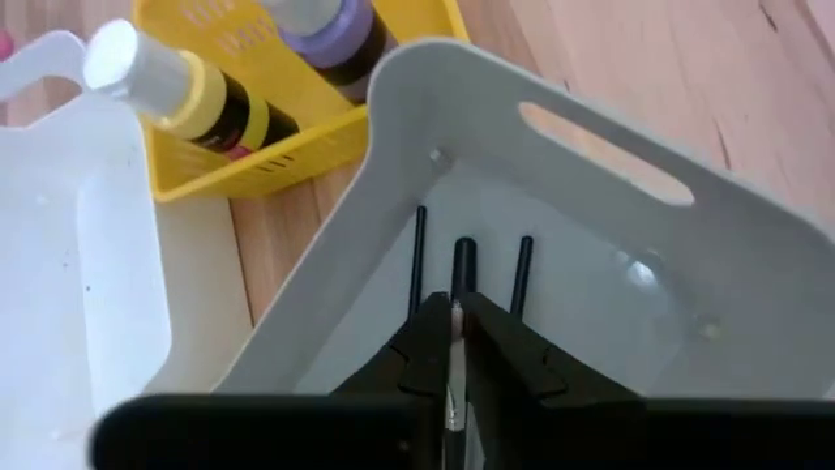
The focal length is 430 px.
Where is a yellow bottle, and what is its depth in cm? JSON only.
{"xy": [192, 99], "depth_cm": 16.3}
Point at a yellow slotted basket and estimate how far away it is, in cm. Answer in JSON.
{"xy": [222, 28], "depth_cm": 23.4}
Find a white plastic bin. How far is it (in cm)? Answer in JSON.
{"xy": [125, 325], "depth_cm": 25.7}
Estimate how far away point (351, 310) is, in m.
0.211
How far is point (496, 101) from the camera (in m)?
0.139
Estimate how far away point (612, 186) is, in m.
0.141
